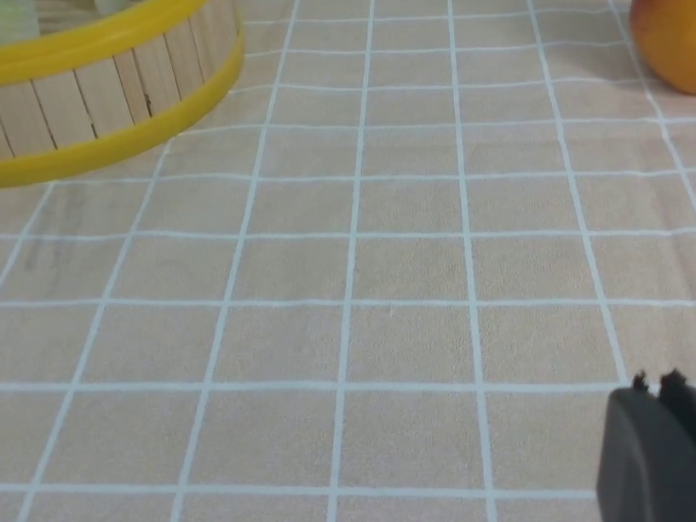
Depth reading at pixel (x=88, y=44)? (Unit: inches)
13.5 in
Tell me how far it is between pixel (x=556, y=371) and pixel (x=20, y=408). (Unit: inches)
7.4 in
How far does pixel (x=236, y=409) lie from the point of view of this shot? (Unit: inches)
10.5 in
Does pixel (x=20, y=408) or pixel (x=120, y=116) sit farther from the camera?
pixel (x=120, y=116)
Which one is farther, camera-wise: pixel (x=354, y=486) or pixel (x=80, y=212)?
pixel (x=80, y=212)
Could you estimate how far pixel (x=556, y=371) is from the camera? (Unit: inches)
10.6 in
